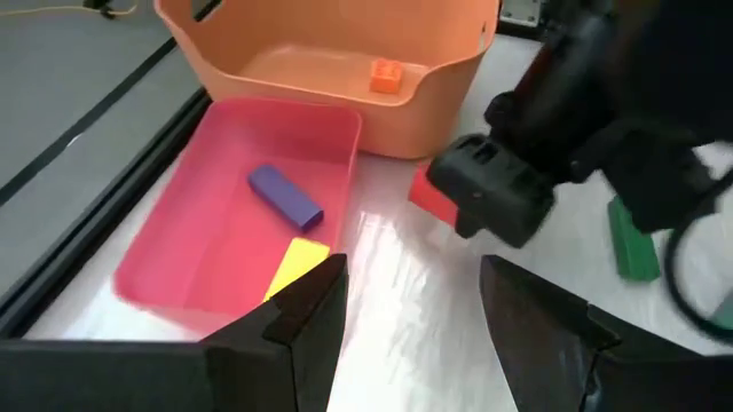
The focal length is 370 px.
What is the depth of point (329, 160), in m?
0.352
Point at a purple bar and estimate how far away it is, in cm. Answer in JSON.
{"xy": [288, 195], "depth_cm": 31.2}
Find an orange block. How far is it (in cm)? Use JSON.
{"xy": [386, 76], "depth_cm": 40.6}
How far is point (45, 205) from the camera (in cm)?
132.4
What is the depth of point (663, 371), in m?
0.045
